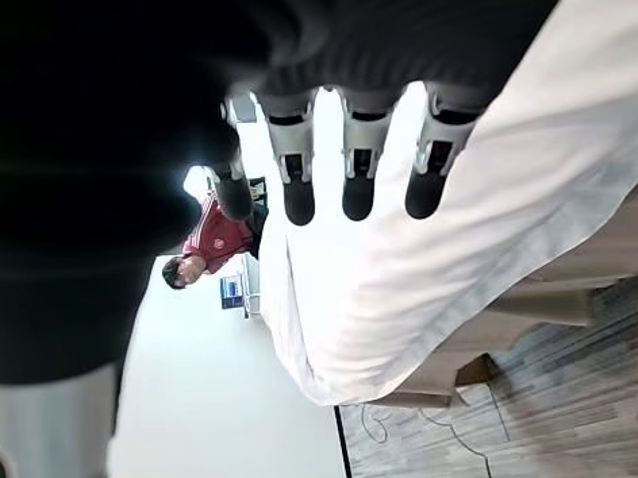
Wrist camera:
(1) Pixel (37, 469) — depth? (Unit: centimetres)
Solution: 6.5 centimetres
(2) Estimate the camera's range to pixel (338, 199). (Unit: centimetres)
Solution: 44.7 centimetres
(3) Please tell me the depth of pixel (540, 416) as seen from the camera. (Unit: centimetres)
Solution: 93.4 centimetres
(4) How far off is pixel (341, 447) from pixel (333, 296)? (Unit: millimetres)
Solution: 2171 millimetres
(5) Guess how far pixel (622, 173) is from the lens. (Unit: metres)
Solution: 0.287 metres
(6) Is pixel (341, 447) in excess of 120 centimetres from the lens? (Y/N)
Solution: Y
